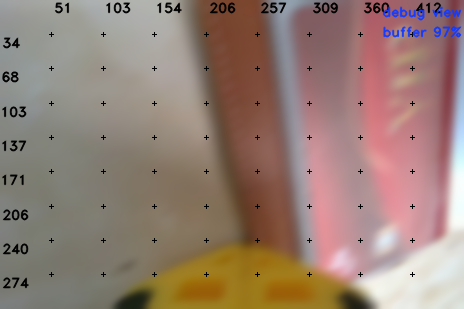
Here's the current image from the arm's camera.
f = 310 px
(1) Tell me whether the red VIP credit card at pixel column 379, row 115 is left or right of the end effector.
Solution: right
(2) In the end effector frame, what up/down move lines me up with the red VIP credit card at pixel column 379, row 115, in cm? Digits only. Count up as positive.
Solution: +4.3
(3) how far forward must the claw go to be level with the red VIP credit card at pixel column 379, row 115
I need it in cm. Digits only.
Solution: 1.2
